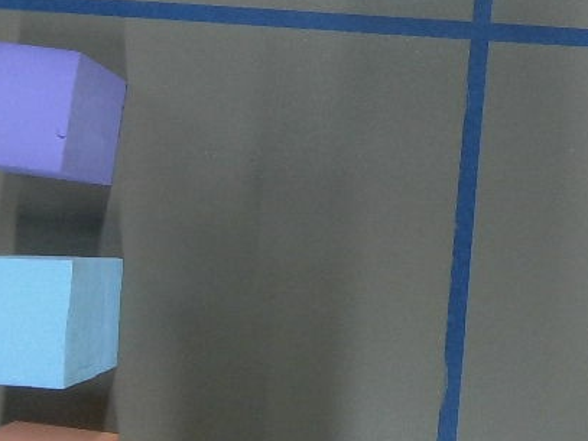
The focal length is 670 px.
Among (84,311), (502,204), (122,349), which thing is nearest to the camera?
(84,311)

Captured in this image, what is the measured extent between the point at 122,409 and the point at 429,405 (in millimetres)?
170

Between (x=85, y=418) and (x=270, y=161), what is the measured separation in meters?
0.177

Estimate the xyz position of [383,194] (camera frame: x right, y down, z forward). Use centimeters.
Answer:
(5.0, -1.4, 36.7)

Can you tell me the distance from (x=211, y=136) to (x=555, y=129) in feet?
0.628

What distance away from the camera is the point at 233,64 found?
381mm

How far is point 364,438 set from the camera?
36.2cm

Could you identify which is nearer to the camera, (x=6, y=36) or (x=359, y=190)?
(x=359, y=190)

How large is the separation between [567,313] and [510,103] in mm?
118

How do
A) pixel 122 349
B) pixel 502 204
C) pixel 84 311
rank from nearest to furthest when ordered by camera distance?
pixel 84 311 < pixel 502 204 < pixel 122 349

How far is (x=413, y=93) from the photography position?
0.367 metres

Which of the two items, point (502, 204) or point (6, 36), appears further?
point (6, 36)

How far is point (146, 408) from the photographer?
37.8 cm

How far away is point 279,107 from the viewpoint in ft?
1.234

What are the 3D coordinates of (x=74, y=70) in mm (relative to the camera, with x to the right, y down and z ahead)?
(-106, -73, 328)

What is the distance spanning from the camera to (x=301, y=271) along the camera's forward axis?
0.371 meters

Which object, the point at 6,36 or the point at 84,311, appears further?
the point at 6,36

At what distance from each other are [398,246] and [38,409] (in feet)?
0.726

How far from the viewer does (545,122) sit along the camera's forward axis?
35.7 centimetres

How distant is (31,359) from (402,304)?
0.612 feet

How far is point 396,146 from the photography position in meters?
0.367

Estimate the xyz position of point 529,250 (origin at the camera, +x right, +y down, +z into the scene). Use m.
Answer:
(0.128, 0.016, 0.355)

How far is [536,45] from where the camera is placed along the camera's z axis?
1.178ft
